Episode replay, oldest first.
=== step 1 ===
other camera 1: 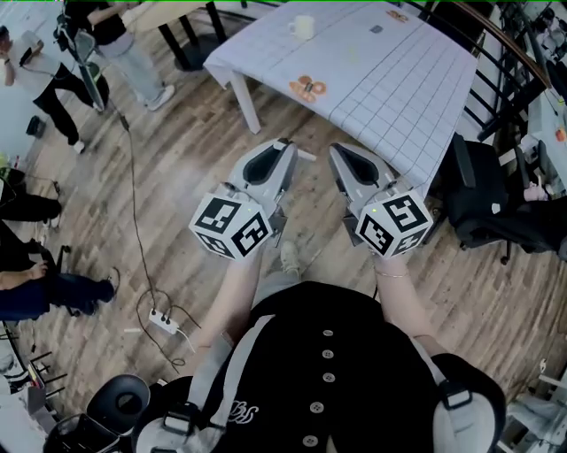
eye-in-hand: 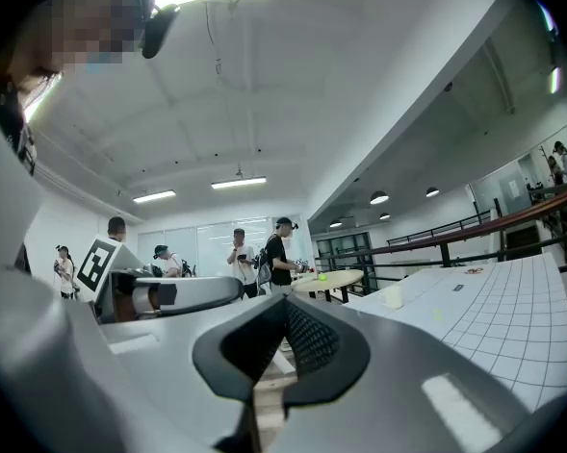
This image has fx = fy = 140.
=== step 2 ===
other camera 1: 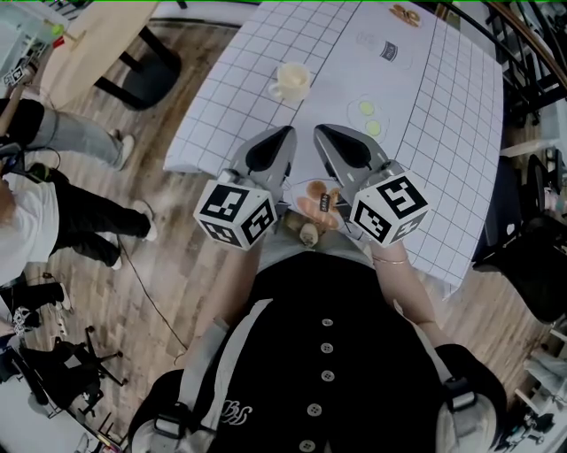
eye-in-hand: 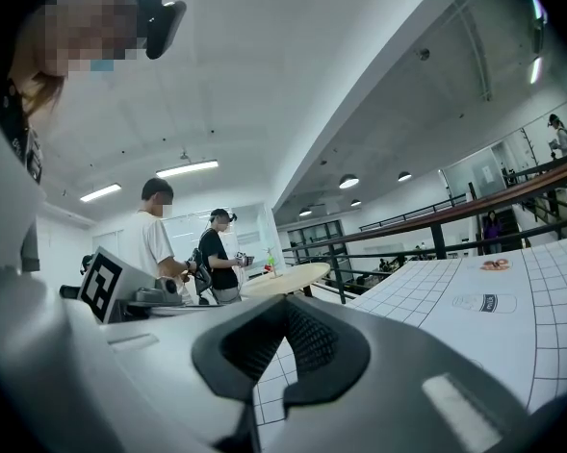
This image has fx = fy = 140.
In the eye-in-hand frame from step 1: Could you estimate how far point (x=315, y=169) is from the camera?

2.73 m

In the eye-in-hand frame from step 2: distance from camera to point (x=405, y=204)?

3.74 m

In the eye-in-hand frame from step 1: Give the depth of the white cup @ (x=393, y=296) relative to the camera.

0.54 m

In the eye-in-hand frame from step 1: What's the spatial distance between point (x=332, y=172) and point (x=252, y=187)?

2.35 m

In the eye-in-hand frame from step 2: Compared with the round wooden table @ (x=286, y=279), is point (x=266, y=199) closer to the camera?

no

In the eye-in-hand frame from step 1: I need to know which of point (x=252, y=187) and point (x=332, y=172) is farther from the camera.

point (x=252, y=187)

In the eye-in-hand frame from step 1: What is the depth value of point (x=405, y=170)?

3.37 m

